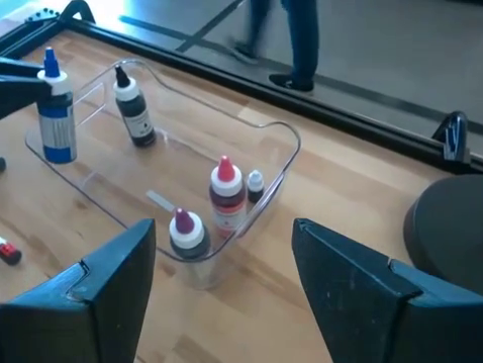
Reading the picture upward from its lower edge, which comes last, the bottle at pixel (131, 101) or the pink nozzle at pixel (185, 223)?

the bottle

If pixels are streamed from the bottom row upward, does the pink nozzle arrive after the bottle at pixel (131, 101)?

no

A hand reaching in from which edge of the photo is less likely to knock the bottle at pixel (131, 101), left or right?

right

